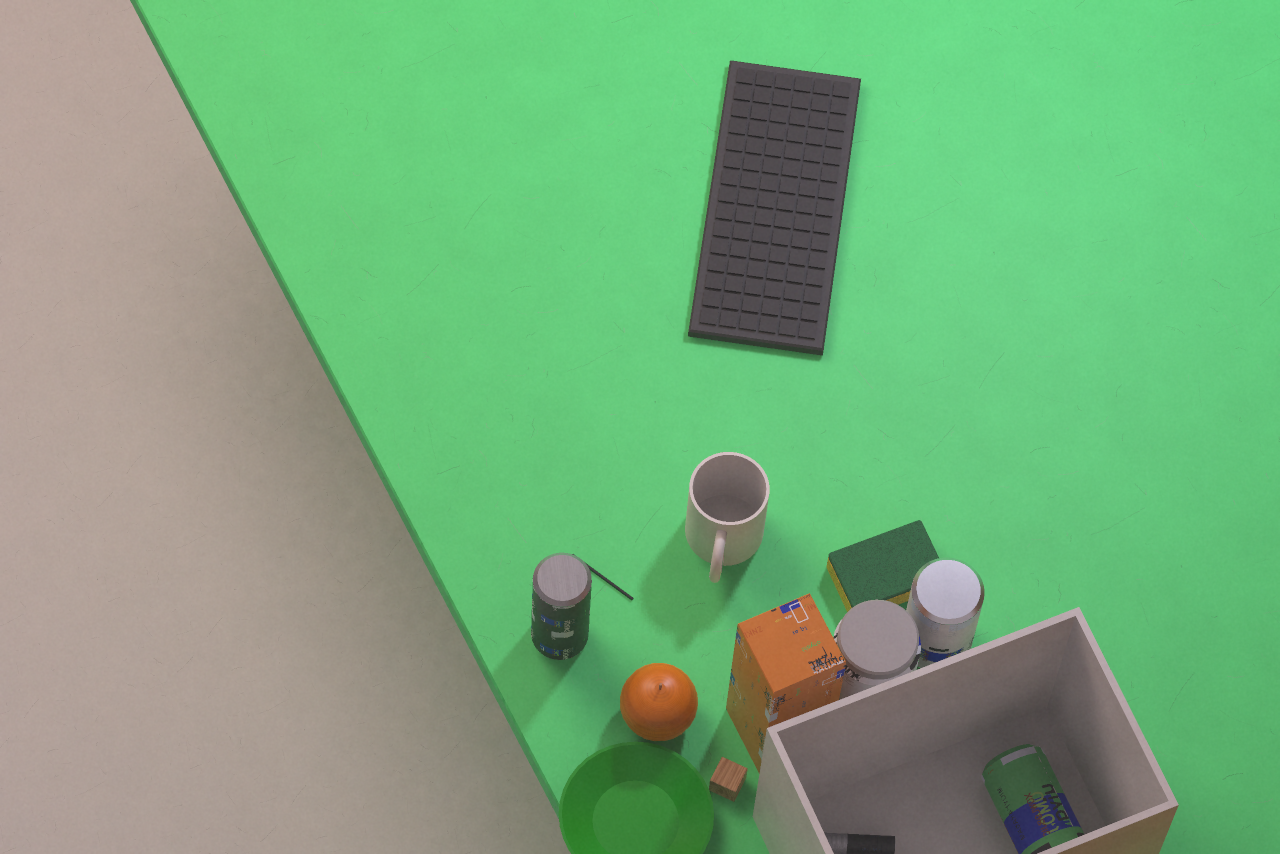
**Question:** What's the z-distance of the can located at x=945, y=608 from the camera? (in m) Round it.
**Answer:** About 4.1 metres

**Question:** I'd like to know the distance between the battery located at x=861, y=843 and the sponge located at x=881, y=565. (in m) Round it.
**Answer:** About 0.3 metres

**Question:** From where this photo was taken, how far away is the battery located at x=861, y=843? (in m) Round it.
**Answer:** About 4.1 metres

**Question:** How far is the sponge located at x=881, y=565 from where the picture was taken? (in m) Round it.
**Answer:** About 4.2 metres

